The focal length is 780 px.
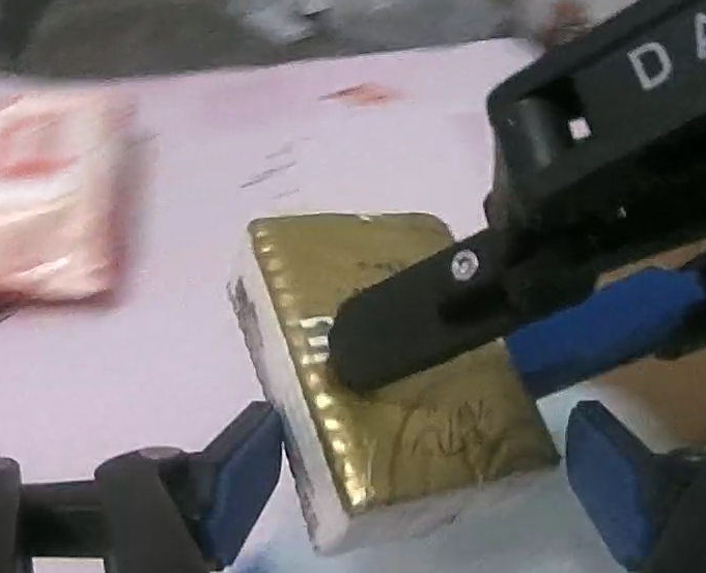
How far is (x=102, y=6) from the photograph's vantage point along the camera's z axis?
6.772ft

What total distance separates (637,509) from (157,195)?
1.520 feet

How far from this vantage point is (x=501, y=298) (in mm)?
118

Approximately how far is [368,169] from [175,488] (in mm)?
464

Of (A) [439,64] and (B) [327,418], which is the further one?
(A) [439,64]

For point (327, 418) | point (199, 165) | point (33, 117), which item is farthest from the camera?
point (199, 165)

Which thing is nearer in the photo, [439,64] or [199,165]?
[199,165]

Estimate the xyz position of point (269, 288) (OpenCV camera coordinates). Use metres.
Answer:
(-0.018, 0.001, 0.163)

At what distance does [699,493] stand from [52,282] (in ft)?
1.309

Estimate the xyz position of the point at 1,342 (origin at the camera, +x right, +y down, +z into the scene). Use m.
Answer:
(-0.200, 0.034, 0.407)

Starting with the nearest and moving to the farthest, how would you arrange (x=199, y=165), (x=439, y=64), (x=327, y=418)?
(x=327, y=418) → (x=199, y=165) → (x=439, y=64)

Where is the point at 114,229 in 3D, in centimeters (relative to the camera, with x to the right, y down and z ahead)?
(-14.6, -3.3, 45.8)

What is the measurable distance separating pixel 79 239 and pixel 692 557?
0.404 m

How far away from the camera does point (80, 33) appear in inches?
75.42

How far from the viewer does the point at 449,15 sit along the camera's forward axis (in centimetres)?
180.0

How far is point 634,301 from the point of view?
0.537 feet

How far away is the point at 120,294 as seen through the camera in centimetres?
44.3

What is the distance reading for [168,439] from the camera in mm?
368

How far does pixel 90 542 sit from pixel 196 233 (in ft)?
1.330

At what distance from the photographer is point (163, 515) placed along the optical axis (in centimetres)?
8.8

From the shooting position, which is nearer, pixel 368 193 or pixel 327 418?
pixel 327 418

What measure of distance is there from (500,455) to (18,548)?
0.314 ft

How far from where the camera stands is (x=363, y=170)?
0.550 m
